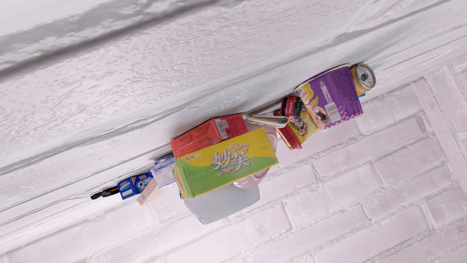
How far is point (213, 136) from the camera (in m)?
0.624
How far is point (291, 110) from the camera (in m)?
0.704
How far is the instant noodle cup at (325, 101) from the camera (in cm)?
63.5
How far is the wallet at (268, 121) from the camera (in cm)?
71.8
